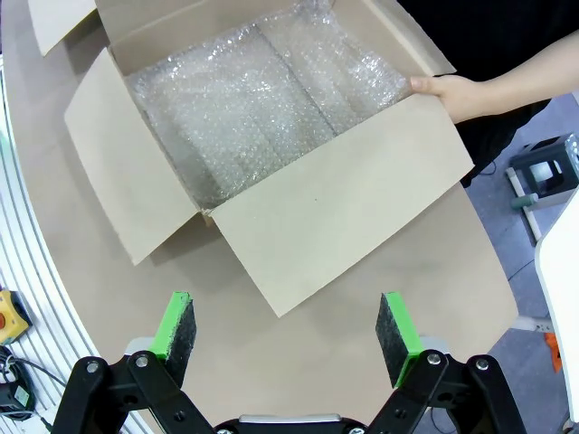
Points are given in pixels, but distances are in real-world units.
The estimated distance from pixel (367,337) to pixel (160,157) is 34.8 cm.
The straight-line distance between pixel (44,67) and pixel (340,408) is 72.2 cm.
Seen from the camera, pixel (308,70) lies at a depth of 44.2 cm.
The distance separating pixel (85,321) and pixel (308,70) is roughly 46.9 cm.
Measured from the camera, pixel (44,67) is 40.2 cm away.
